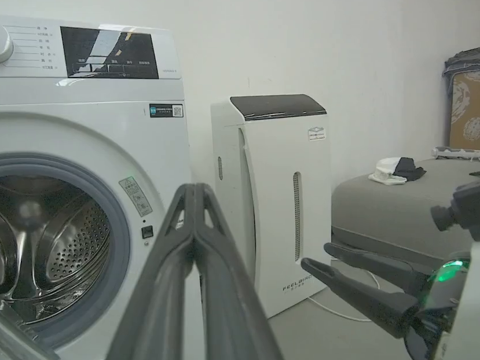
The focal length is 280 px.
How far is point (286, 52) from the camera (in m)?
1.274
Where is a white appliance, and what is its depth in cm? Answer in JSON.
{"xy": [270, 128], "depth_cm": 85.6}
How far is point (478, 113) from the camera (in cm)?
184.3
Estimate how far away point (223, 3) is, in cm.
111.2
